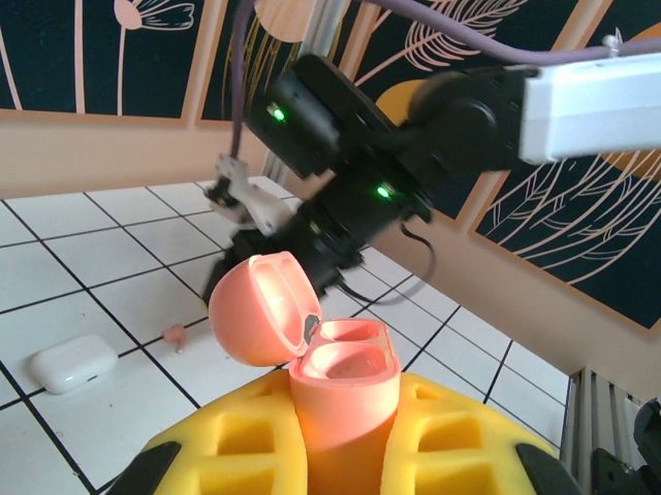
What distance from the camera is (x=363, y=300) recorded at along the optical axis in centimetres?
60.9

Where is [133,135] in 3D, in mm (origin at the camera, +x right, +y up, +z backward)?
(-299, 176, -624)

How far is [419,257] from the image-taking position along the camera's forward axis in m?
0.81

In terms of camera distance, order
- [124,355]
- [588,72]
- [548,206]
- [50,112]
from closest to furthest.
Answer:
[588,72]
[124,355]
[50,112]
[548,206]

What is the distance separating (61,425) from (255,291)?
330 mm

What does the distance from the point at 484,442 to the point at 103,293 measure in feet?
1.51

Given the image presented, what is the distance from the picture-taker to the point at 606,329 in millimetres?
670

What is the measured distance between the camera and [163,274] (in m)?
0.50

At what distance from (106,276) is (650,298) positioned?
77.3cm

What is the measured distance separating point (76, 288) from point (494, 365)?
55.3 cm

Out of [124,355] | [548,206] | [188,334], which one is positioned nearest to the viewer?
[124,355]

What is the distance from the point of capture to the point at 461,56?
70.2 cm

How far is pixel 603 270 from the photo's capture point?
656 mm

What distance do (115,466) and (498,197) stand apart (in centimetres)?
67.1

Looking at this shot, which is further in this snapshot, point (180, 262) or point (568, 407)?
point (568, 407)

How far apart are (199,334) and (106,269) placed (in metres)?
0.14

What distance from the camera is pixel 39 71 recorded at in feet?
1.58

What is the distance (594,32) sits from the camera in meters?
0.60

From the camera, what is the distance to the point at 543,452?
6.1cm

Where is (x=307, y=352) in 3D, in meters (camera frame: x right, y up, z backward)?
(-0.004, -0.021, -0.084)

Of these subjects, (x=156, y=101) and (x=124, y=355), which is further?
(x=156, y=101)

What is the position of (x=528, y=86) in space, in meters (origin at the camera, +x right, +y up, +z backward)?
(0.112, 0.092, -0.227)

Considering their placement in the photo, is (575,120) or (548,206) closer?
(575,120)
